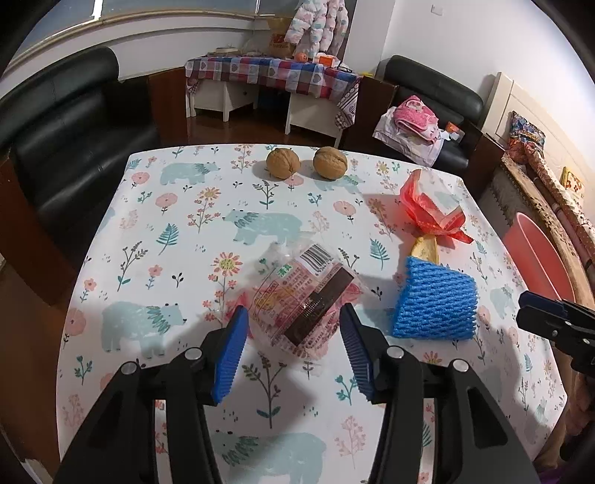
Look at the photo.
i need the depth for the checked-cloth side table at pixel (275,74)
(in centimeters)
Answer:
approx. 106.7cm
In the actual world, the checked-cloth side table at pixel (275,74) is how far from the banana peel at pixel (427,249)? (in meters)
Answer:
approx. 1.402m
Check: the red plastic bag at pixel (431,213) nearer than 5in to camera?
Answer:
no
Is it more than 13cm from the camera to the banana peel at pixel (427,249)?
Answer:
yes
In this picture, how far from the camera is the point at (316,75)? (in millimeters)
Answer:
approx. 1005mm
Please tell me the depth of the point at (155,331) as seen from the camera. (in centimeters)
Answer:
approx. 11.9cm
